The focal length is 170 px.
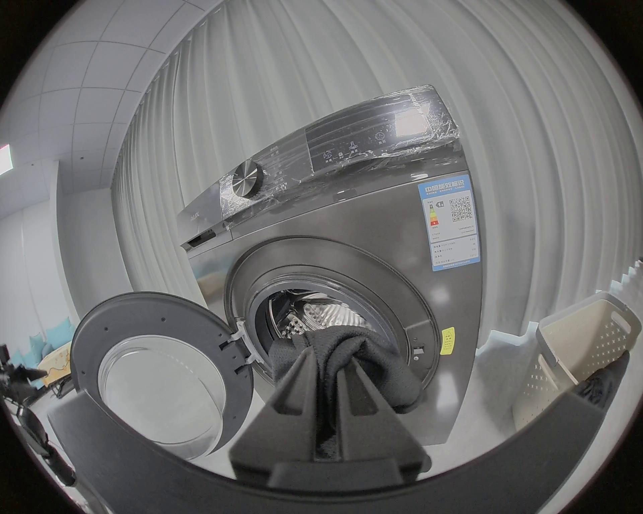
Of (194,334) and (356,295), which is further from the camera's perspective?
(194,334)

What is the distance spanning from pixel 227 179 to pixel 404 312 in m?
0.38

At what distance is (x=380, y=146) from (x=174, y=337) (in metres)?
0.49

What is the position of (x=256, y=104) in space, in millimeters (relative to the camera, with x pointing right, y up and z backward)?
(-333, 770, -668)

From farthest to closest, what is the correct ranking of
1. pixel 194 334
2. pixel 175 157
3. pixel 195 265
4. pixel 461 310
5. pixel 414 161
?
pixel 175 157 > pixel 195 265 > pixel 194 334 > pixel 461 310 > pixel 414 161

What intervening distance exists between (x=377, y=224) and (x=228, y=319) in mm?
413

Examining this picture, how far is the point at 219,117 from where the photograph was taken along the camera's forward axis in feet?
2.31

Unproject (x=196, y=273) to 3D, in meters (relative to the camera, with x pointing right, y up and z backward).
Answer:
(-0.330, -0.046, -0.395)

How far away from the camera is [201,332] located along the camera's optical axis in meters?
0.32

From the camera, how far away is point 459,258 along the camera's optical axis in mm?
187

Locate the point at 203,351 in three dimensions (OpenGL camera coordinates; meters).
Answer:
(-0.266, -0.213, -0.312)

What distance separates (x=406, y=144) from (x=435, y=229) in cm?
10.8

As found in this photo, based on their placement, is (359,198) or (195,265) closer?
(359,198)

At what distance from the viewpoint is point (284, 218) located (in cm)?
25.6

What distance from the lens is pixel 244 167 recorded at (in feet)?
0.81

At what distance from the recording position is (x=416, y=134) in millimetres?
160

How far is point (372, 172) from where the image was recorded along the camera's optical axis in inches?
7.71

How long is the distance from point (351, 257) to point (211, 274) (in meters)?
0.33

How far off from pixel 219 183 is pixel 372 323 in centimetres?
37.5

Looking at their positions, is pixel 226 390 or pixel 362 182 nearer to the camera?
pixel 362 182

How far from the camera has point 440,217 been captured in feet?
0.60

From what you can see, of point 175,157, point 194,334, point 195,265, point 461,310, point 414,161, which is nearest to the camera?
point 414,161

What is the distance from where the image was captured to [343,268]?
0.26 metres
